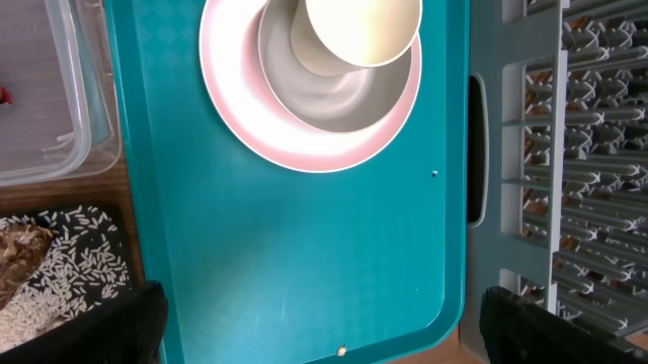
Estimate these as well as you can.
- Which is closer to where the photo was taken from, pixel (306, 281) or pixel (184, 61)?
= pixel (184, 61)
- Could you estimate how far pixel (393, 177) is from the camera, in millimeters? Digits only.
= 323
- How far is it from pixel (393, 177) over to pixel (620, 66), in millimeters? Digits only.
= 289
- What distance is pixel (446, 258) from the camera at, in millimeters? Digits only.
= 358
- Which is nearer to the camera, would you say: pixel (620, 66) or pixel (71, 312)?
= pixel (71, 312)
